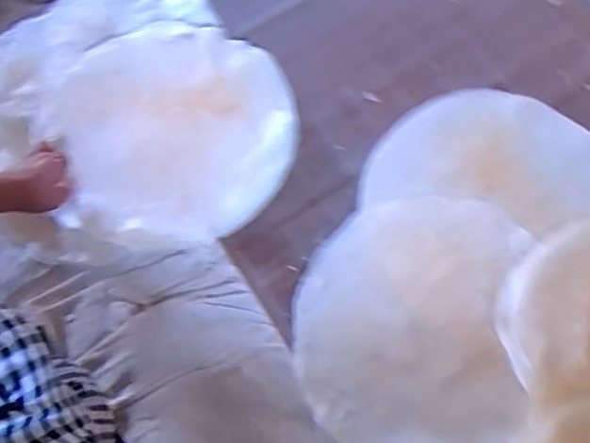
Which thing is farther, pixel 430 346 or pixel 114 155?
pixel 114 155

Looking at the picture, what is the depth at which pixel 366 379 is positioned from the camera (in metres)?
0.665

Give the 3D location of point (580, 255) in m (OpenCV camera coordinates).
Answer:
(0.372, 0.045, 0.711)

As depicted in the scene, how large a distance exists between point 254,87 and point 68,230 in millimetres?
346

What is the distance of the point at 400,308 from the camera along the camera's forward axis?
27.30 inches

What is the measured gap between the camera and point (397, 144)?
0.808 m

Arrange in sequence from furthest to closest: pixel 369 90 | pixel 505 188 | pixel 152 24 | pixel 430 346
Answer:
pixel 152 24
pixel 369 90
pixel 505 188
pixel 430 346

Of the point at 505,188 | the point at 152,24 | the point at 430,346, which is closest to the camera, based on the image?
the point at 430,346

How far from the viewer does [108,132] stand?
0.819 meters

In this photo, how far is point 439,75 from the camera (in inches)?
32.80

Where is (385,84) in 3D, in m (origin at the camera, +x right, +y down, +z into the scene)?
(0.139, -0.212, 0.842)

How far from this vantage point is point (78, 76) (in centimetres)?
89.6

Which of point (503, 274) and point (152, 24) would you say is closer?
point (503, 274)

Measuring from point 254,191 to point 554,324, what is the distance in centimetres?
42.4

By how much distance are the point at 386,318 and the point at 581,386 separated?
238mm

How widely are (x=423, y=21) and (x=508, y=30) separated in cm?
13.1

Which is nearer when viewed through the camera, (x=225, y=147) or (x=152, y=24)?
(x=225, y=147)

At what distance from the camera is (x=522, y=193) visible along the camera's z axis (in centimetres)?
75.4

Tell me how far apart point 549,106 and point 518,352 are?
0.382 meters

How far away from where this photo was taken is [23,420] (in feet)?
1.048

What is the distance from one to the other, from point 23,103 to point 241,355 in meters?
0.538

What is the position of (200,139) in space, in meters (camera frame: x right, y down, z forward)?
(-0.137, -0.118, 0.787)

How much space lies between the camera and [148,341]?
2.329 feet
